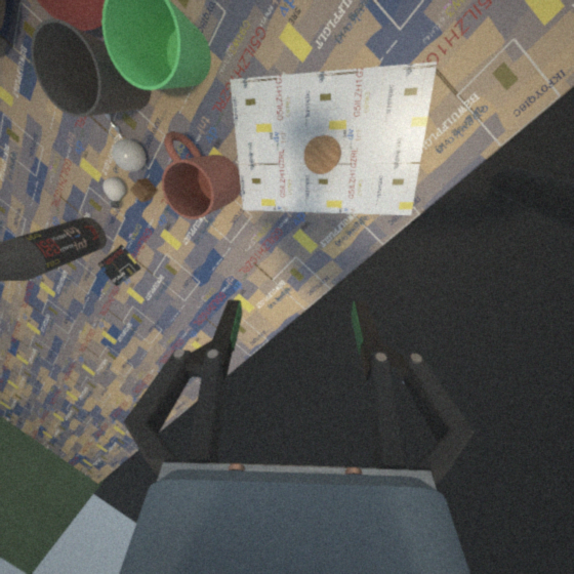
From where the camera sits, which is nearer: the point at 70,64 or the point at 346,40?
the point at 346,40

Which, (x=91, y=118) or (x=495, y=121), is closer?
(x=495, y=121)

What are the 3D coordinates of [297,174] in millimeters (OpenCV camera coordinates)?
(14, -148, 382)

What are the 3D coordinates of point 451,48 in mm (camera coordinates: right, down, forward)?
(168, -244, 297)

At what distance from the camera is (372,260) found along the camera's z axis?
127.9 cm

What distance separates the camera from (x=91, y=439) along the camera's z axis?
0.920 m

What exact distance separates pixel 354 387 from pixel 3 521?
4.815ft

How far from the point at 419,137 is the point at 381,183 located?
2.42 inches

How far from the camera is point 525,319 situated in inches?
48.30

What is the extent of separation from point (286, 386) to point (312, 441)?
0.496 meters

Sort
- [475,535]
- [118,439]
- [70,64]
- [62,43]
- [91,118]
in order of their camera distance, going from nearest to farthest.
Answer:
1. [62,43]
2. [70,64]
3. [91,118]
4. [118,439]
5. [475,535]

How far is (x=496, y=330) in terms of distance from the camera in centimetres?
128.1

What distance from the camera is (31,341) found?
0.750 meters

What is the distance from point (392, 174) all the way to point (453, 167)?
0.070 meters

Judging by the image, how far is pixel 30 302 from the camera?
2.213 feet

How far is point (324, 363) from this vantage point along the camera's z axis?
161.9cm

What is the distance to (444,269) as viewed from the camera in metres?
1.217
